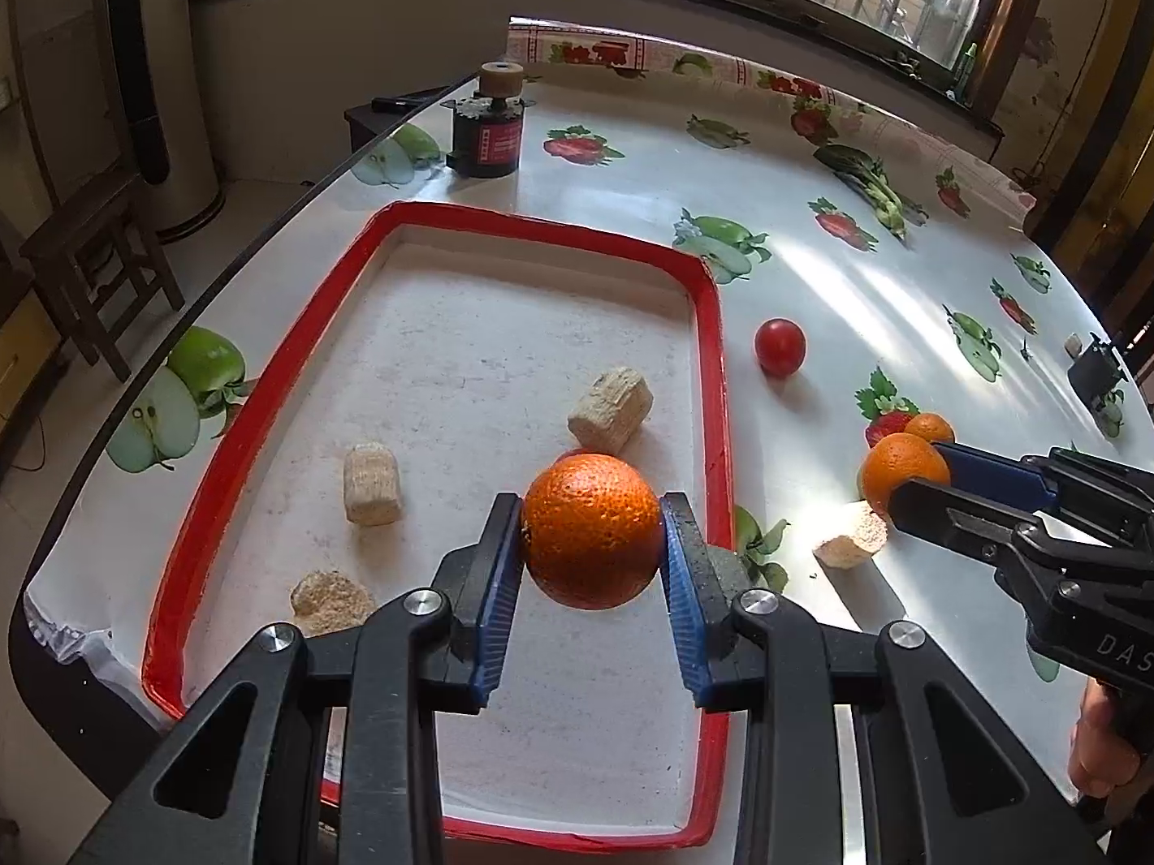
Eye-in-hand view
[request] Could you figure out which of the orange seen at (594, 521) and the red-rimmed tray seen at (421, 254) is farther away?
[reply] The red-rimmed tray.
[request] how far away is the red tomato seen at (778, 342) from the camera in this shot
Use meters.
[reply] Roughly 0.272 m.
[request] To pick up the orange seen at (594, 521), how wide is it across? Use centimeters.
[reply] Roughly 3.1 cm.
